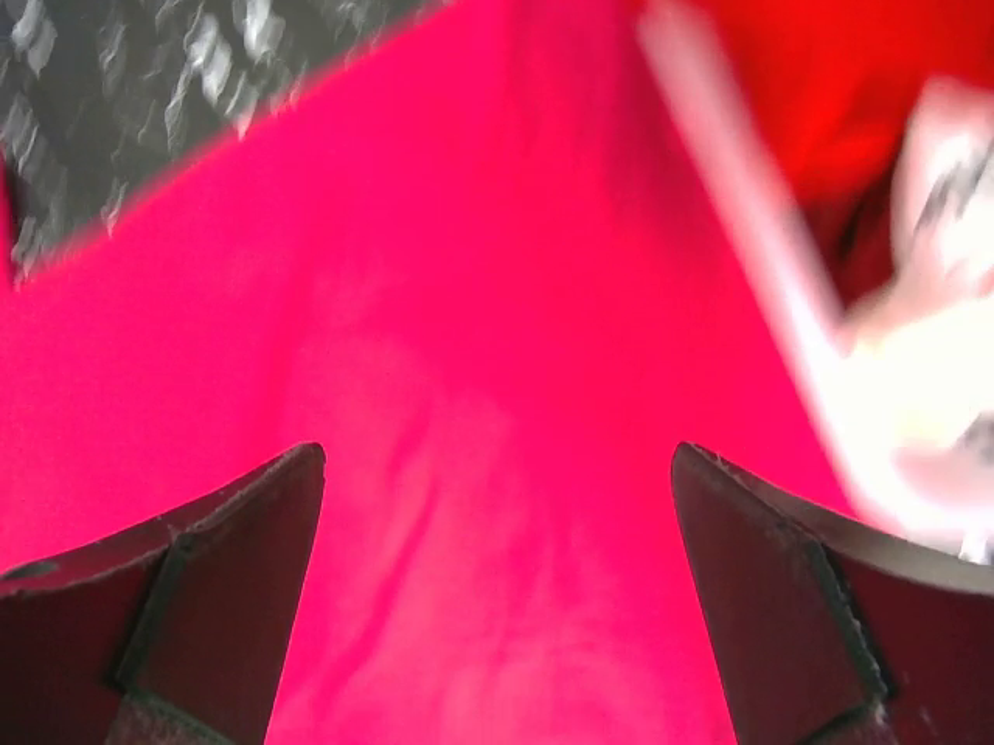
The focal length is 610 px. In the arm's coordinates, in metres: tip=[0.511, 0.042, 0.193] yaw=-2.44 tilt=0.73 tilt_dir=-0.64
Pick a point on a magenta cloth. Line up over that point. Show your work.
Magenta cloth: at (457, 272)
Where the gripper would land: (567, 364)
Error right in the image: about -0.057 m
Error up in the image: about 0.048 m
Image right, in the arm's axes = (cos(yaw), sin(yaw)) = (cos(-2.44), sin(-2.44)) = (-0.764, -0.645)
Image up, in the arm's axes = (-sin(yaw), cos(yaw)) = (0.645, -0.764)
Move = error right * image right + error up * image up = -0.057 * (-0.764, -0.645) + 0.048 * (0.645, -0.764) = (0.075, 0.000) m
Goal = tip + move = (0.511, 0.042) + (0.075, 0.000) = (0.586, 0.042) m
Length of the move = sqrt(0.075^2 + 0.000^2) = 0.075 m
Already lined up (within 0.02 m)? 0.075 >= 0.02, so no
